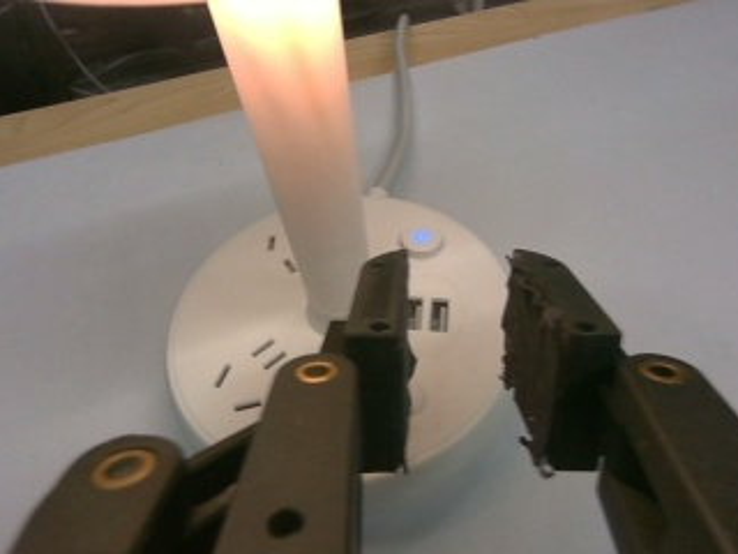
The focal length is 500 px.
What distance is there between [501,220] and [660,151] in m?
0.10

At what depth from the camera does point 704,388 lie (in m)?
0.06

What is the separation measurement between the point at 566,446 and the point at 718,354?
0.14 meters

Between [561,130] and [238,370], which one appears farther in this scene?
[561,130]

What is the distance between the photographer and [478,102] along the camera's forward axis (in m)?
0.29

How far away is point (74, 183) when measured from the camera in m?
0.27

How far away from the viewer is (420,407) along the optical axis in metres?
0.14

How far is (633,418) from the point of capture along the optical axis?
6.4 centimetres

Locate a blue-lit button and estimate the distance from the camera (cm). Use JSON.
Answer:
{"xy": [423, 238], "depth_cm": 18.1}

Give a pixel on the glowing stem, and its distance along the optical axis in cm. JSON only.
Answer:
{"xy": [298, 148], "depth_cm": 11.0}

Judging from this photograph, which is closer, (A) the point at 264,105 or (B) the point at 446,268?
(A) the point at 264,105

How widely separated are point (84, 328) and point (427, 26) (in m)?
0.32

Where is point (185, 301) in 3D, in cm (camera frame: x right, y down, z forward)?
(-6.1, 0.8, 17.5)

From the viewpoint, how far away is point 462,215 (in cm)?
23.3

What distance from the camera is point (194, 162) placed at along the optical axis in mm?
273

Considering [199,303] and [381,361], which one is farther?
[199,303]

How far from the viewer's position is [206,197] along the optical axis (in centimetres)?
25.4

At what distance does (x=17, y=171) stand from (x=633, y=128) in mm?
332

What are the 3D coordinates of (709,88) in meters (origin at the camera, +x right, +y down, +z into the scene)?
(0.207, -0.115, 0.285)
